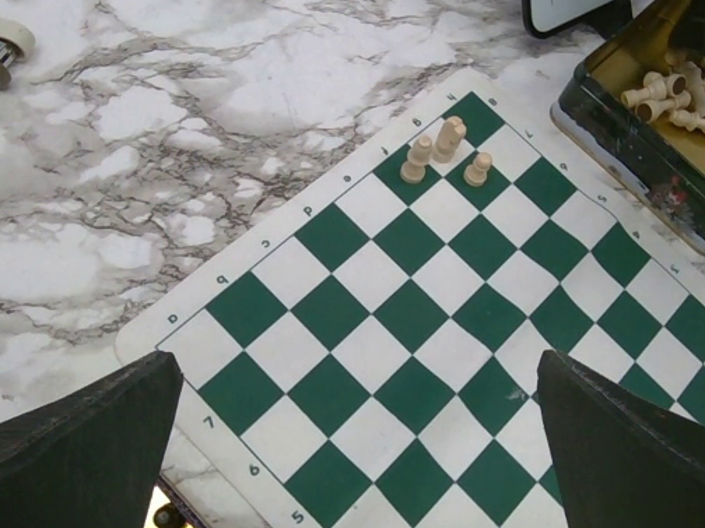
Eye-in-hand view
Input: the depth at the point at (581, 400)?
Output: 113 mm
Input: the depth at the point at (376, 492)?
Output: 346 mm
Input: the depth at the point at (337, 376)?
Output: 370 mm
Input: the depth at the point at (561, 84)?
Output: 485 mm
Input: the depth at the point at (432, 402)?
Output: 370 mm
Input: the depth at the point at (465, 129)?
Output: 410 mm
